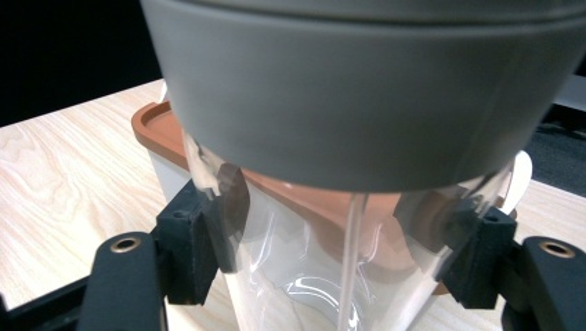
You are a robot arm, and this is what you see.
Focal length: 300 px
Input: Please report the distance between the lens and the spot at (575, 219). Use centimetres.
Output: 30.7 centimetres.
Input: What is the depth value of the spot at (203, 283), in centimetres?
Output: 7.8 centimetres.
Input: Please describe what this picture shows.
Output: A gripper with two black fingers holds a clear container with a grey top above a light wooden surface, with a white and brown object behind it.
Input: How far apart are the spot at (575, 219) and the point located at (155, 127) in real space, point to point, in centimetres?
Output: 41.5 centimetres.
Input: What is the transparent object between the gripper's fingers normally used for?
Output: It appears to be a container, which is normally used for holding or storing things.
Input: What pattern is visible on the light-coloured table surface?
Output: A wood grain pattern
